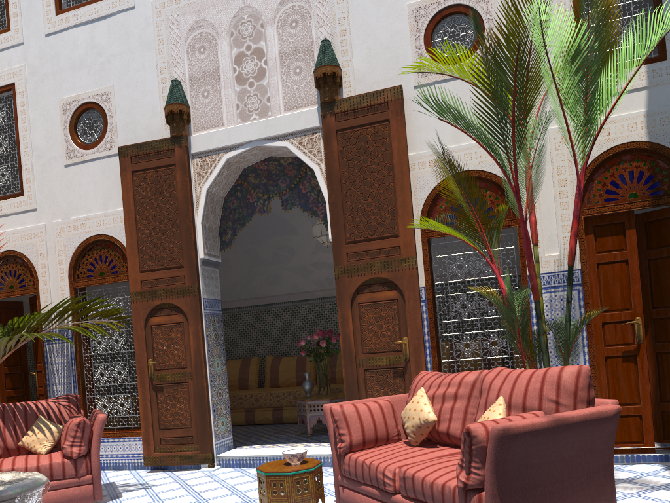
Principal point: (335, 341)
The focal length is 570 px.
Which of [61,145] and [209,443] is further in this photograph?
[61,145]

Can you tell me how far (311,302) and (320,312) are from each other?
16cm

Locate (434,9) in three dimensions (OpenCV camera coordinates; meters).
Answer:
(0.65, -2.18, 3.76)

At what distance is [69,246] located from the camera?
4.74m

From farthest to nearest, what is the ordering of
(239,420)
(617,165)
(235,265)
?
(235,265)
(239,420)
(617,165)

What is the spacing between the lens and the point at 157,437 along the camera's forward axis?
14.4ft

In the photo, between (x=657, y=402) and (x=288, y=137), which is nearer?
(x=657, y=402)

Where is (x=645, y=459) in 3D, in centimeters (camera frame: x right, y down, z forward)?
(185, 70, 342)

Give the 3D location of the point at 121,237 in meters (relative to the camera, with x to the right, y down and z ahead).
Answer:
(-1.71, -0.84, 4.58)

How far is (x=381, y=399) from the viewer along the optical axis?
10.4ft

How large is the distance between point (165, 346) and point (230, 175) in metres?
1.41

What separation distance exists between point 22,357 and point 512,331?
4.47m

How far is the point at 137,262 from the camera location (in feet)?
14.5

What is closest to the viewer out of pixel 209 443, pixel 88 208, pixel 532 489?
pixel 532 489

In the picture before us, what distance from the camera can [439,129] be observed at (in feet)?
12.4

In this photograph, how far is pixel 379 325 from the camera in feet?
12.7

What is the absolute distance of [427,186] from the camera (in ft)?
12.5

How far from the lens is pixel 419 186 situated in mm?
3816

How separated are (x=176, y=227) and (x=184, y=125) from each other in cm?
77

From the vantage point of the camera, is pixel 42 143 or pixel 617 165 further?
pixel 42 143

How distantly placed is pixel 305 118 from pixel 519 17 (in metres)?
1.63

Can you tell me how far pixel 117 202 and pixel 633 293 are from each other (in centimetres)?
381

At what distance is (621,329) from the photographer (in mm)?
3482
